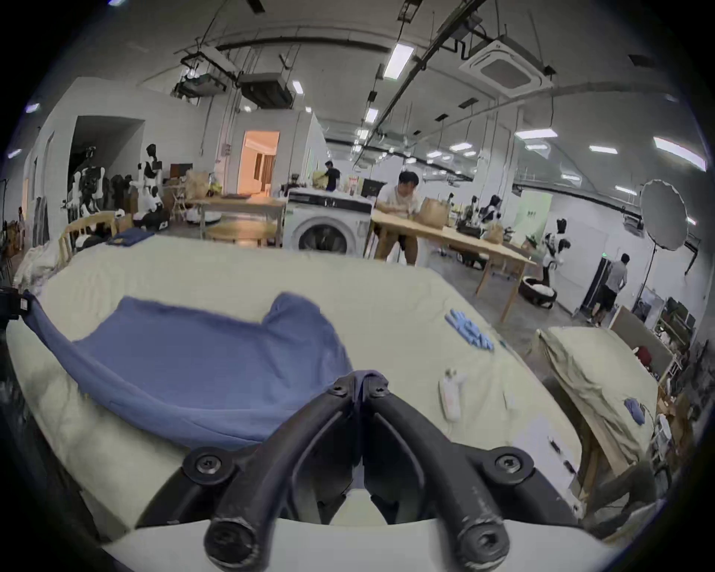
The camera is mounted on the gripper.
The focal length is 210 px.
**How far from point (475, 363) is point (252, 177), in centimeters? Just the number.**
752.8

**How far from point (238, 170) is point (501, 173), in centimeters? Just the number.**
779.7

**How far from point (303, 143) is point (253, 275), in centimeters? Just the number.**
600.6

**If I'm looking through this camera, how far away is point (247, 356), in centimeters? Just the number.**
36.9

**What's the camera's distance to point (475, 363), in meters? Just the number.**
0.487

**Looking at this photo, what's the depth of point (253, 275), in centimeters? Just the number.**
69.2

